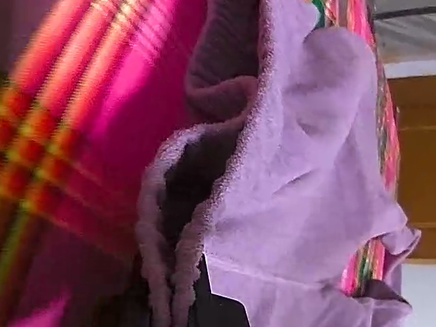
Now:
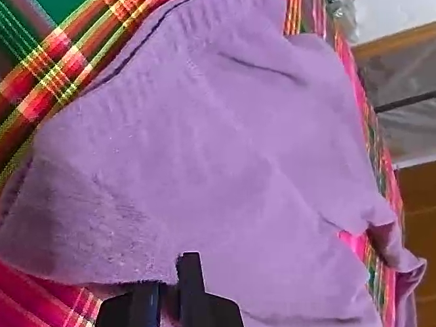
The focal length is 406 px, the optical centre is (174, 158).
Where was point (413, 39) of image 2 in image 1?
out of view
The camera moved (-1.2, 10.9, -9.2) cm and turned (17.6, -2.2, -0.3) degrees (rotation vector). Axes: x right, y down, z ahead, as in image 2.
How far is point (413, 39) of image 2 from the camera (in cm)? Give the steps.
In image 1: out of view, so can't triangulate
Depth by eye ≈ 130.6 cm
